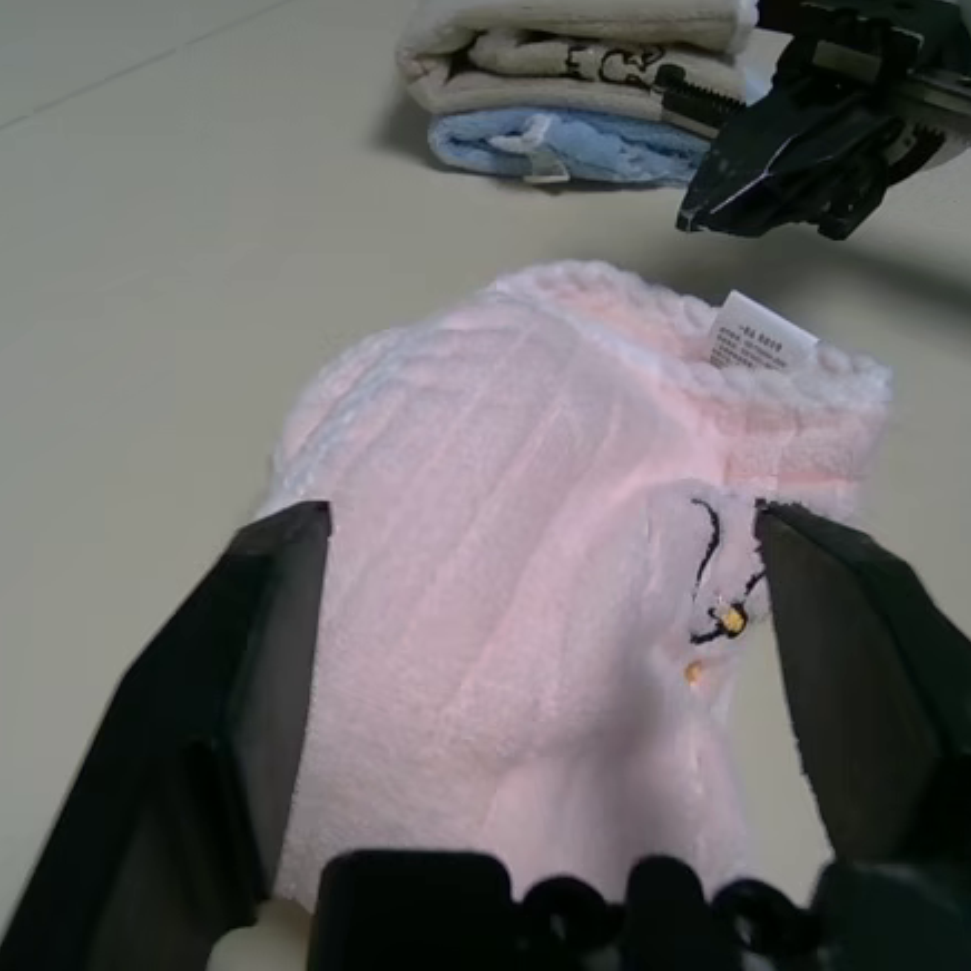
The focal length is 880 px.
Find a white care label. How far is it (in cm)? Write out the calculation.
Position in the image: (756, 337)
Edge pixels: (715, 321), (792, 366)
Apparent span = sqrt((792 - 715)^2 + (366 - 321)^2) = 89 px
Real span ≈ 2.3 cm
Depth = focal length * real span / apparent span = 880 * 2.3 / 89 = 22.7 cm
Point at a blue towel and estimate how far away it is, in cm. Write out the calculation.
Position in the image: (542, 145)
Edge pixels: (567, 179), (568, 110)
Apparent span = sqrt((568 - 567)^2 + (179 - 110)^2) = 69 px
Real span ≈ 3.2 cm
Depth = focal length * real span / apparent span = 880 * 3.2 / 69 = 40.8 cm
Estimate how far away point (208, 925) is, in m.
0.08
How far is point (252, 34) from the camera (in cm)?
57.6
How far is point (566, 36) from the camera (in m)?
0.41
